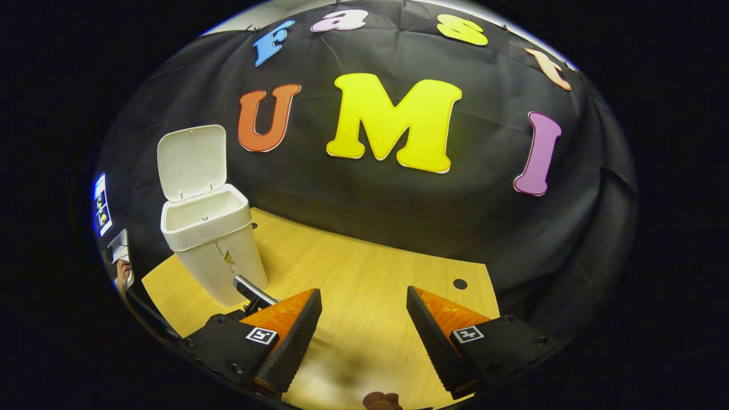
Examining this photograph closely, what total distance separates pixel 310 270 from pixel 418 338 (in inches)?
14.87

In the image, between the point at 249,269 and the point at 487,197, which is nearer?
the point at 249,269

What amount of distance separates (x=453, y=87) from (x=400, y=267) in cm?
64.2

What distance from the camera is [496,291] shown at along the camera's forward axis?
1.884ft

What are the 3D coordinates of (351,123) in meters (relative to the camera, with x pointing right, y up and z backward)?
(-0.043, 0.283, -0.459)

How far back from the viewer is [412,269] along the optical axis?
1.836 feet

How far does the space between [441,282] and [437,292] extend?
0.052m

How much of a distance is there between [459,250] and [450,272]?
0.095 m

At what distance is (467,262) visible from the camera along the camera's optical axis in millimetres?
597

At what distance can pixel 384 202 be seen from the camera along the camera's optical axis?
548mm

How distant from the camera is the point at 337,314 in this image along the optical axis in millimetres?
378

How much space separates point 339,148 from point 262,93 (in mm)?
454

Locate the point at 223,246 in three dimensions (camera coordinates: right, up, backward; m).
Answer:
(-0.285, -0.082, -0.272)

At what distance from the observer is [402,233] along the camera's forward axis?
1.960ft

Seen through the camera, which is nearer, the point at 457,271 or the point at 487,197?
the point at 487,197

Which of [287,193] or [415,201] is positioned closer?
[415,201]

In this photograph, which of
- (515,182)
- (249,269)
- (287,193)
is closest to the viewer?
(249,269)

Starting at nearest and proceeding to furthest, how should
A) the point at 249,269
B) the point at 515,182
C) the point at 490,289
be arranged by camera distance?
the point at 249,269 < the point at 515,182 < the point at 490,289

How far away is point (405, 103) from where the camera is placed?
0.394 m

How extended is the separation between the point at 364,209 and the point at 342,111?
0.356 m

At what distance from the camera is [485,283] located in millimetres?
487

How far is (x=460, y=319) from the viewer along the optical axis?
0.082 metres

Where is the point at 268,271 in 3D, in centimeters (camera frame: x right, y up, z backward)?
(-29.7, -20.9, -46.6)
